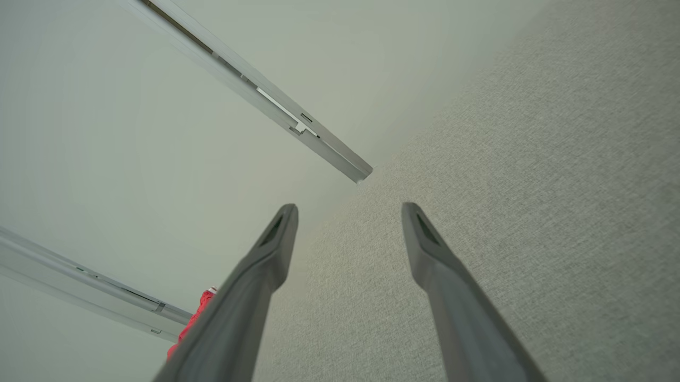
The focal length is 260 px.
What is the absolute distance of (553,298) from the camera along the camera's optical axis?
0.504 feet

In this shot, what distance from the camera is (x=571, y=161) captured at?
191mm

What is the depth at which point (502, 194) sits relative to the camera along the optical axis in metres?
0.22

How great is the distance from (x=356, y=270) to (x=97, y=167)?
0.90 meters

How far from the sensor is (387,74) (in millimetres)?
652

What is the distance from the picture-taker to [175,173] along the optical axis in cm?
79.3

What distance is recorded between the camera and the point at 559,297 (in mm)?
152

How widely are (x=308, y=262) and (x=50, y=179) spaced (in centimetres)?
94.6

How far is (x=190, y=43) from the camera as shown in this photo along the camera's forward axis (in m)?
0.62

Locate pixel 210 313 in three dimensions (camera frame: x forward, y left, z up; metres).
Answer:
(0.064, 0.032, -0.031)

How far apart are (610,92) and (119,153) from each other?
1028 mm

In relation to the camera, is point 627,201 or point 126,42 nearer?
point 627,201

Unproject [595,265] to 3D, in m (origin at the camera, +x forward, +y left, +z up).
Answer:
(0.146, -0.148, -0.043)

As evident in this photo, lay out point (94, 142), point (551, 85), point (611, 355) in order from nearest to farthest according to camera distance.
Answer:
point (611, 355)
point (551, 85)
point (94, 142)

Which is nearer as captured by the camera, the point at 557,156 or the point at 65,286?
the point at 557,156

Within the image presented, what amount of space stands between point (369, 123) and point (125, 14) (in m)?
0.64

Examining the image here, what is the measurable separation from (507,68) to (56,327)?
1.47 meters

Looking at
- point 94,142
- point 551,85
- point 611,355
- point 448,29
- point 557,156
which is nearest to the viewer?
point 611,355

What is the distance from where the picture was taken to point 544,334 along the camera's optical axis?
14.8cm

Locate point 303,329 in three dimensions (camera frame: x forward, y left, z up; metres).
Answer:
(0.330, 0.046, -0.177)

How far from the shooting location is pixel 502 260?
0.19m

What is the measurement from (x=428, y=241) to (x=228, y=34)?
70.8 cm

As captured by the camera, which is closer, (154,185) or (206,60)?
(206,60)
